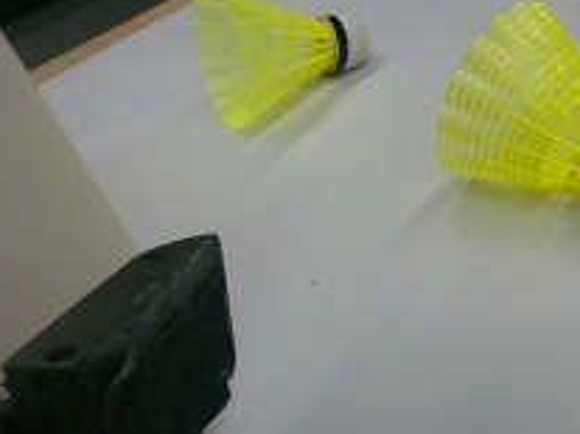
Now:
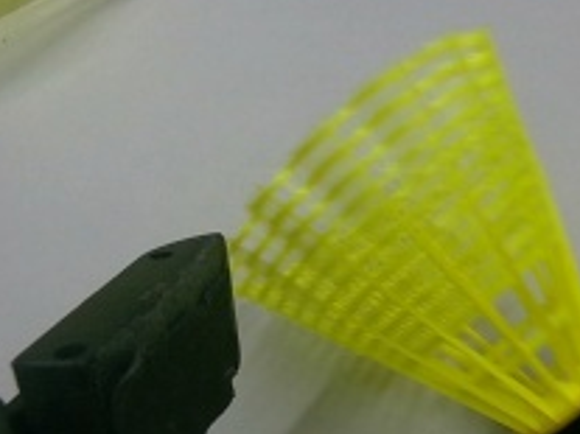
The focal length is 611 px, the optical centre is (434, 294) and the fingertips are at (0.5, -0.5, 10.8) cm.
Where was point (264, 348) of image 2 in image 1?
[454, 221]
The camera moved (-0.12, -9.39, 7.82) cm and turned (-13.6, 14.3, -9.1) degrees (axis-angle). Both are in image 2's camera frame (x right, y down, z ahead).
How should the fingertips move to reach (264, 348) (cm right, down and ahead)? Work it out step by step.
Same point in image 1: (454, 221)
Lens distortion: small
With the camera's turn undone = (454, 221) rotated by (13.6, -14.3, 9.1) degrees = (321, 55)
Disparity in y = 55 - 348 = -293 px
Pixels from centre = 55 - 294 = -239 px
Depth = (focal length · move down - pixels from centre · move ahead) / disparity = (611 · (-9.39) - (-239) · 7.82) / (-293) = (-5737.29 - (-1868.98)) / (-293) = -3868.31 / (-293) = 13.2 cm
Right of the camera = (x - centre x) · depth / focal length = (264 - 434) · 13.2 / 611 = -3.7 cm
Down from the camera = (y - centre y) · depth / focal length = (348 - 294) · 13.2 / 611 = 1.2 cm
Offset = (right, down, depth) - fingertips = (-3.7, 1.2, 13.2) - (0.5, -0.5, 10.8) = (-4.2, 1.7, 2.4) cm
Is that point where the fingertips would close? no
